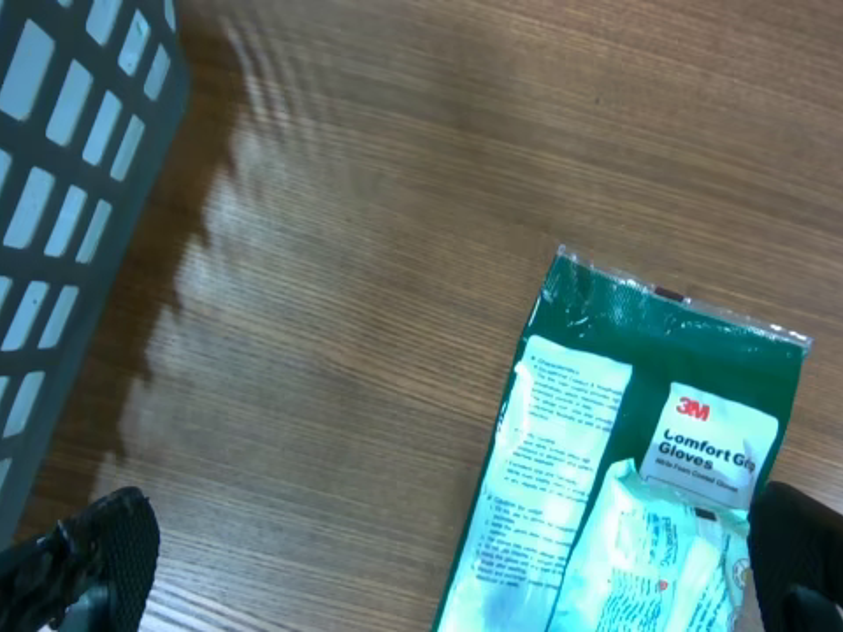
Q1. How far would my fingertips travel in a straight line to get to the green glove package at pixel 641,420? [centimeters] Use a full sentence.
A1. From the fingertips, the distance to the green glove package at pixel 641,420 comes to 19.8cm.

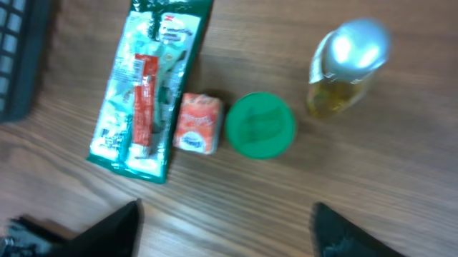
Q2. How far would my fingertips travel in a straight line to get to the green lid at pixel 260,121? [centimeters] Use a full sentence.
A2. From the fingertips, the distance to the green lid at pixel 260,121 comes to 13.9cm.

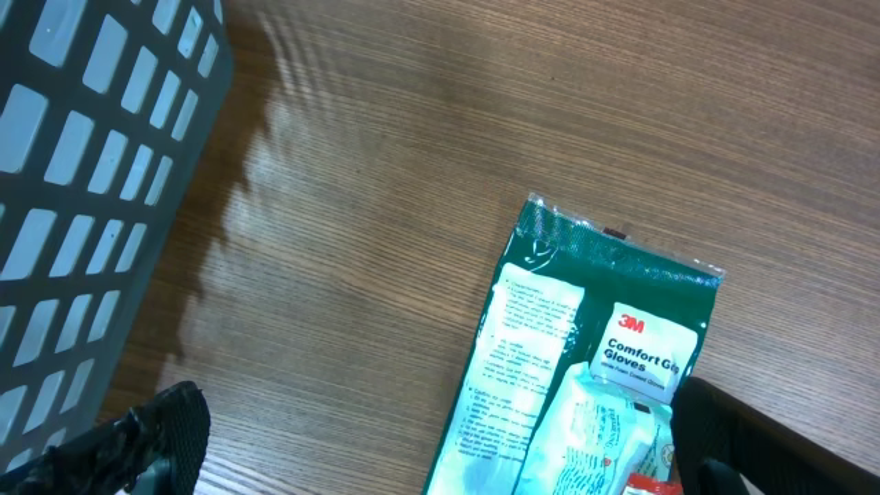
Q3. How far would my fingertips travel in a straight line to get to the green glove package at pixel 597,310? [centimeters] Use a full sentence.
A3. From the fingertips, the distance to the green glove package at pixel 597,310 comes to 20.1cm.

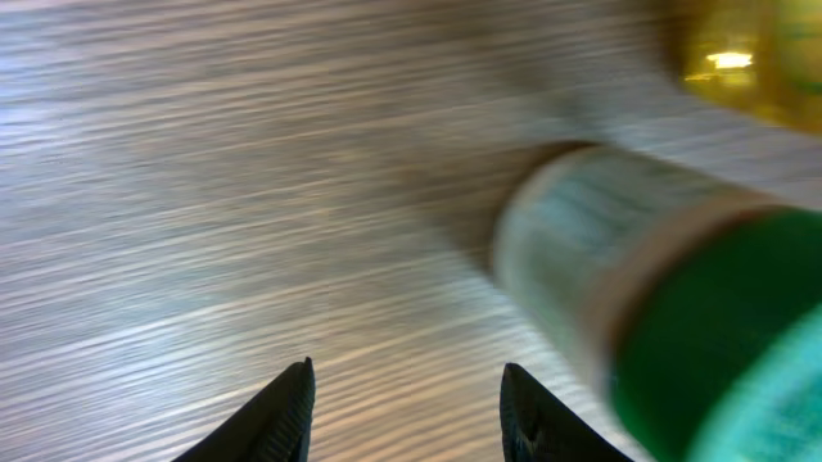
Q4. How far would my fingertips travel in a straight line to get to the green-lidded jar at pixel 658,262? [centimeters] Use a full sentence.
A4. From the fingertips, the distance to the green-lidded jar at pixel 658,262 comes to 6.1cm.

